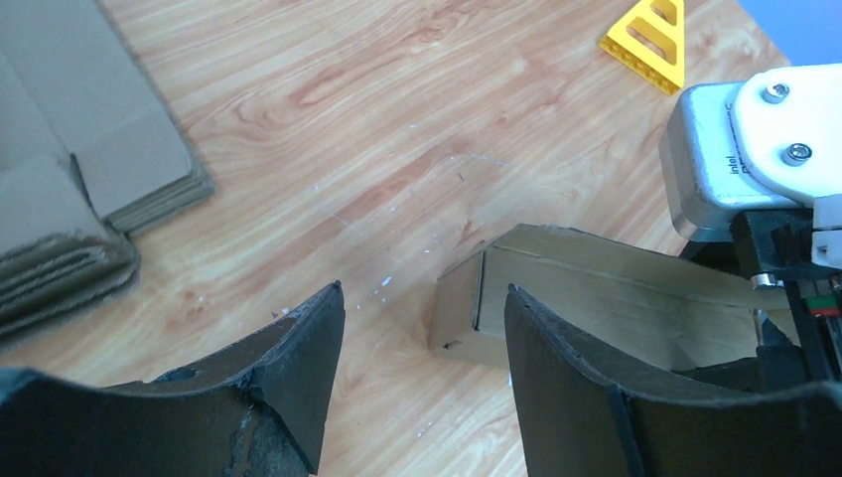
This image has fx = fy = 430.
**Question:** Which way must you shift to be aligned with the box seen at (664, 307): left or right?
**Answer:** right

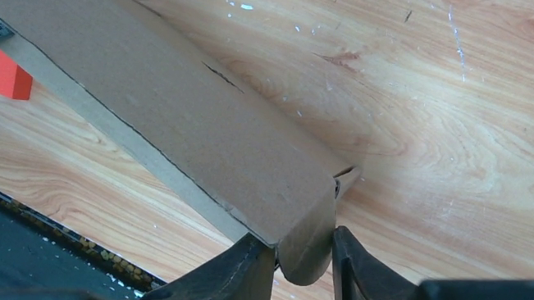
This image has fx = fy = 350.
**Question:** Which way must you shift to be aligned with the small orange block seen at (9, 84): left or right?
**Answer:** left

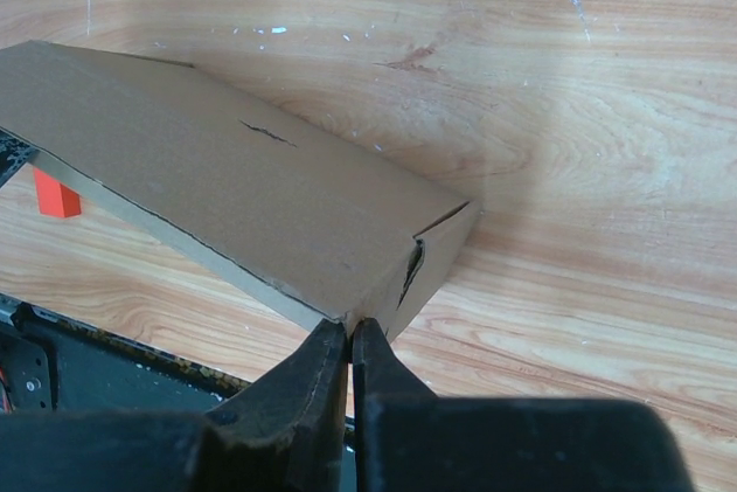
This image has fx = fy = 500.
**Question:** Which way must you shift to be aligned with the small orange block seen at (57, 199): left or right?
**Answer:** left

